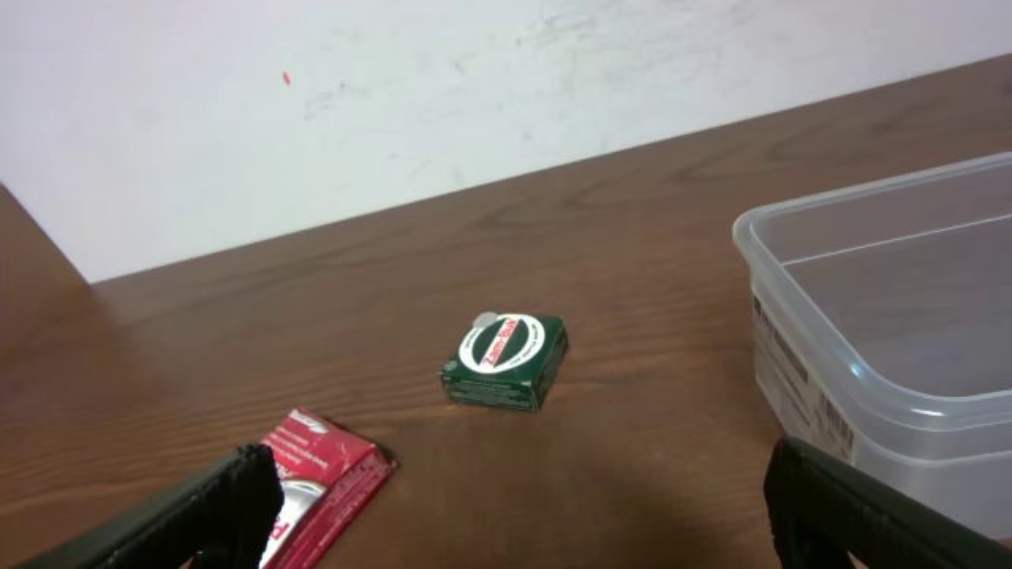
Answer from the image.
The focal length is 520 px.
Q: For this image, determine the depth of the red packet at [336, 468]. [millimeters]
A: Close to 269 millimeters.
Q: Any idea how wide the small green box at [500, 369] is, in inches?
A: I'd estimate 2.6 inches.
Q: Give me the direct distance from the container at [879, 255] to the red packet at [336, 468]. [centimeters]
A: I get 31.5 centimeters.
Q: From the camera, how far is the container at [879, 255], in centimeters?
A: The depth is 27.8 centimeters.
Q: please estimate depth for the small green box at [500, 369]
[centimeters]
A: The small green box at [500, 369] sits about 31.1 centimeters away.
